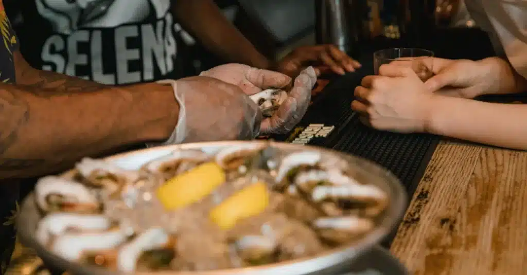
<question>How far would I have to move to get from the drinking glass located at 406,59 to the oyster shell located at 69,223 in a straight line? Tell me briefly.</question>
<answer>Just about 65.0 cm.</answer>
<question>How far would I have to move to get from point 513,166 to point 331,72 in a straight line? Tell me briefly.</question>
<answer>Just about 48.9 cm.</answer>
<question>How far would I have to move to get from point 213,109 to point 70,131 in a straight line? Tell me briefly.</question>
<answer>Just about 16.8 cm.</answer>
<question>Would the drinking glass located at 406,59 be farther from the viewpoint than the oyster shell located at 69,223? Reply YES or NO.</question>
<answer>YES.</answer>
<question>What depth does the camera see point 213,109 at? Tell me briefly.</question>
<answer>Looks like 91.4 cm.</answer>
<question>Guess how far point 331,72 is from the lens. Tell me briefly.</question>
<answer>136.6 cm.</answer>
